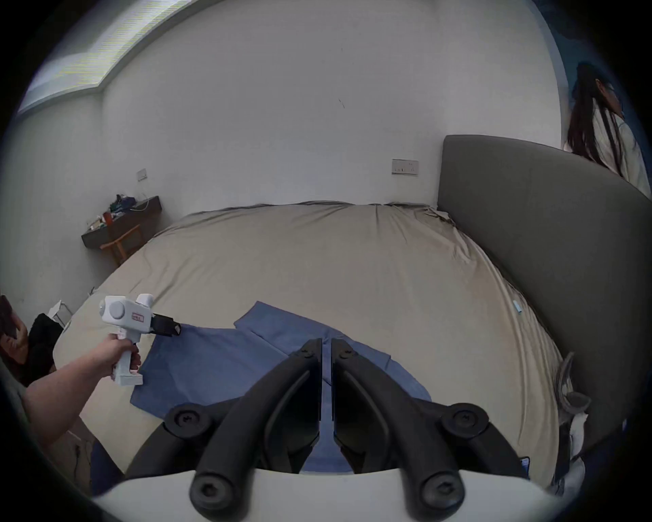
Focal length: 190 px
nearer the camera? point [371, 185] or point [230, 292]
A. point [371, 185] B. point [230, 292]
B
Measure point [204, 202] to point [371, 185], straight line.
A. 49.3 in B. 76.2 in
A
What distance is there between point [212, 383] and point [249, 273]?
A. 15.7 in B. 24.2 in C. 37.2 in
A
camera to point [249, 273] distance pls
A. 7.6 in B. 13.8 in C. 25.2 in
C
Please compute the straight-line distance between point [455, 122] and point [230, 292].
A. 37.1 in B. 60.1 in
B
Pick the farther one: point [204, 202] or point [253, 250].
A. point [253, 250] B. point [204, 202]
B
depth check: point [212, 383] vs point [455, 122], which is farther
A. point [212, 383] B. point [455, 122]
B
